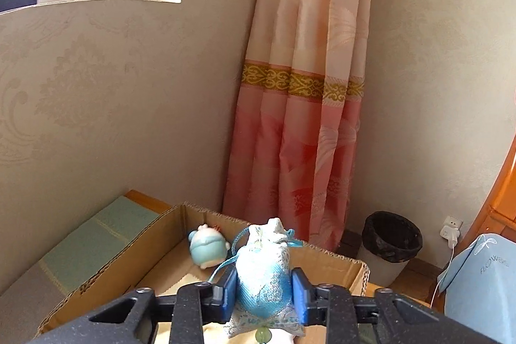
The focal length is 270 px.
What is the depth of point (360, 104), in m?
0.74
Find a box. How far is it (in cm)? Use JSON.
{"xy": [105, 274], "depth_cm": 23.9}
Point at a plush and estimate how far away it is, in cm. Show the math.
Pixel: (206, 248)
Opposite edges: (194, 230), (219, 264)
Apparent span = √((219 - 194)² + (264 - 230)²) = 42 px
Real span ≈ 5.3 cm
Depth = focal length · real span / apparent span = 270 · 5.3 / 42 = 34.1 cm
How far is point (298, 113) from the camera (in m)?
0.66
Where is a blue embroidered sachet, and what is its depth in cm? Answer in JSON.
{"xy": [261, 281], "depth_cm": 12.0}
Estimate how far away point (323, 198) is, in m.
0.81
